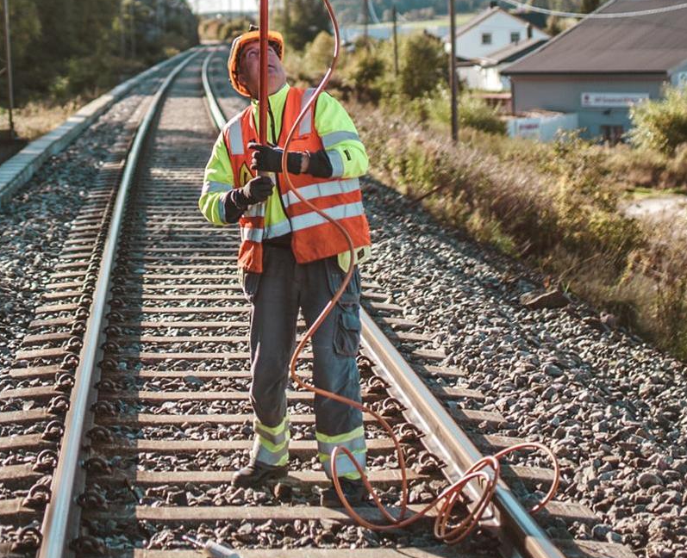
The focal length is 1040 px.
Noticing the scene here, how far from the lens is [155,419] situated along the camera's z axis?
535cm

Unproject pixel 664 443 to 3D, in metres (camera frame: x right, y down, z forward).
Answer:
(1.66, 0.85, 5.42)

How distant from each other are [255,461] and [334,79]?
3836 centimetres

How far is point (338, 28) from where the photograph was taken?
4.53 metres

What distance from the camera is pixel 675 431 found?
5.65 m

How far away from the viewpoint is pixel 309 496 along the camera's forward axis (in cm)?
463

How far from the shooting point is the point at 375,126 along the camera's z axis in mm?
19239

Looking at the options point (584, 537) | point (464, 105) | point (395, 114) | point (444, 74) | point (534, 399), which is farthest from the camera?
point (444, 74)

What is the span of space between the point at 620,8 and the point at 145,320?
50.2 m

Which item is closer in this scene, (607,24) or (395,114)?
(395,114)

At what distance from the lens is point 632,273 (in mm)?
10996

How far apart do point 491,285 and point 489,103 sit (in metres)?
49.8

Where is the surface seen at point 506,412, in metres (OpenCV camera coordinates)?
(0.88, 0.72, 5.67)

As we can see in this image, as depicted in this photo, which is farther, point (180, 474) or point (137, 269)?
point (137, 269)

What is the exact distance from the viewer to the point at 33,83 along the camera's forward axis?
46.8 meters

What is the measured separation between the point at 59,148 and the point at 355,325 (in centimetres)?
1331

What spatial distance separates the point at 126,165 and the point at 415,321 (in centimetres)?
799

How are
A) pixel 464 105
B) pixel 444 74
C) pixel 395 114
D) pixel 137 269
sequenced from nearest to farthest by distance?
pixel 137 269 < pixel 395 114 < pixel 464 105 < pixel 444 74

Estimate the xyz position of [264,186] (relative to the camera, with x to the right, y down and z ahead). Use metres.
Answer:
(-0.32, -0.37, 4.17)

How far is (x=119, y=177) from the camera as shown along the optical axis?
1333cm

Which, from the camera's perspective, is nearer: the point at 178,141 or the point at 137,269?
the point at 137,269

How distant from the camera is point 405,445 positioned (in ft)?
16.7

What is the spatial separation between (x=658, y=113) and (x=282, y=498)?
105 ft
